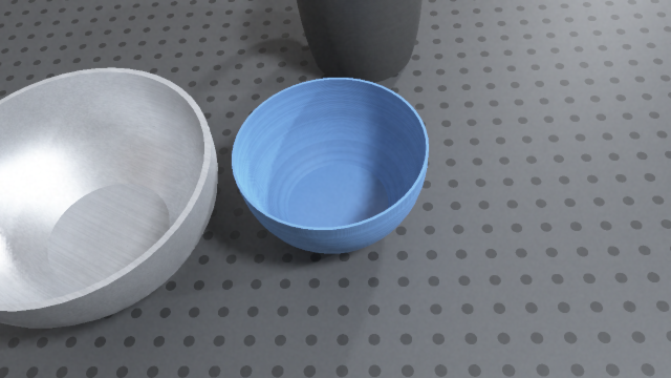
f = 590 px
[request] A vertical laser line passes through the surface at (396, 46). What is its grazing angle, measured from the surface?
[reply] 6 deg.
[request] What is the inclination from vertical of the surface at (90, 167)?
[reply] 56 deg.
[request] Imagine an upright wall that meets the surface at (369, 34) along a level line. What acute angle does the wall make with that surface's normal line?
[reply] 88 deg.
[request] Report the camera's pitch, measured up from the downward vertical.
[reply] 37 deg.
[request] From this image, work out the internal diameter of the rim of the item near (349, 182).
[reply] 9.9 cm.
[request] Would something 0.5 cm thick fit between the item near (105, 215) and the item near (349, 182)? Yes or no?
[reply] Yes.
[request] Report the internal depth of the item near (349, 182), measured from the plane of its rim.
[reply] 5.2 cm.
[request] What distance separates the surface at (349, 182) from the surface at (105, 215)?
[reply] 14.9 cm.
